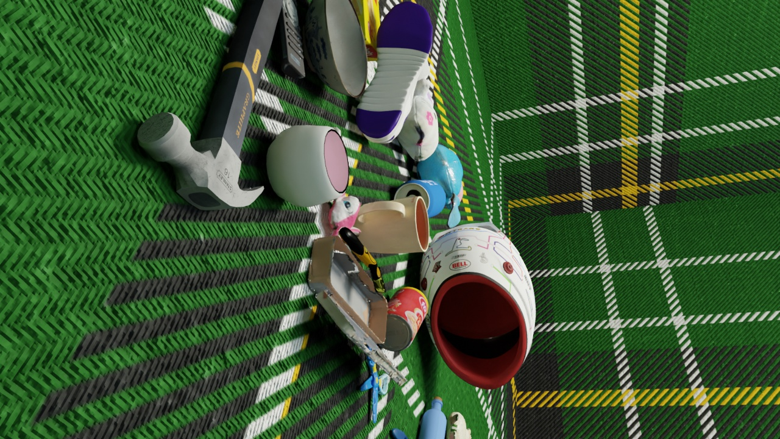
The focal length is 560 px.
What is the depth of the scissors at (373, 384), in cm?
85.0
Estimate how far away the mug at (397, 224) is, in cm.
83.8
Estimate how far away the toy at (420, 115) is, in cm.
114.9
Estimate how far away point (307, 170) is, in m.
0.592
